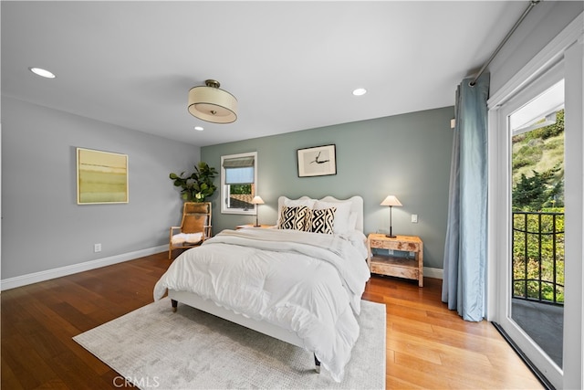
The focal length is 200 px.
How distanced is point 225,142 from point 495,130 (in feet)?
14.6

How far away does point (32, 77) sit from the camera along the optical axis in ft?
6.83

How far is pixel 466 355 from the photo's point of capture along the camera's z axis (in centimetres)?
147

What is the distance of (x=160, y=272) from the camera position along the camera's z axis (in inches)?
122

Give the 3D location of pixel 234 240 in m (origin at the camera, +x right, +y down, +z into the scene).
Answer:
(-0.61, 0.48, 2.10)

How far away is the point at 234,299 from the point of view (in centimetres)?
157

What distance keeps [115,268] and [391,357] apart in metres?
4.04

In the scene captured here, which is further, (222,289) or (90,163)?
(90,163)

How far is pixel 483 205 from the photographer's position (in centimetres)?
187

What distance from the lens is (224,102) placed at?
198 centimetres

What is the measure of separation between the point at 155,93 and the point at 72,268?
115 inches

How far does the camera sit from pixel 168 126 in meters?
3.56

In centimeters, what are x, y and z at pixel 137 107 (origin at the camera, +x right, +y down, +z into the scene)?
(-215, -122, 279)

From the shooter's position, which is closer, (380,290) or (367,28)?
(367,28)

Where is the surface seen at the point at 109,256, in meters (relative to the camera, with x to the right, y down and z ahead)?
(-3.12, 1.05, 3.43)

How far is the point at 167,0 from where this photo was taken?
1.25 m

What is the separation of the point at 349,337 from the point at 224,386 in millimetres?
847

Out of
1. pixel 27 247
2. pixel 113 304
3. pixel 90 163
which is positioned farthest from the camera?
pixel 90 163

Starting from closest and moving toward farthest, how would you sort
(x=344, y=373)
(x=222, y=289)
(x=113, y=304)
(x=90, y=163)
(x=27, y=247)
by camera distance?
(x=344, y=373) → (x=222, y=289) → (x=113, y=304) → (x=27, y=247) → (x=90, y=163)

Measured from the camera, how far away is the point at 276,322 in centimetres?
138

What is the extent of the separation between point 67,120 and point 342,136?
166 inches

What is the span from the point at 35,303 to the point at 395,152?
4840 mm

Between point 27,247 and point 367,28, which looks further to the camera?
point 27,247
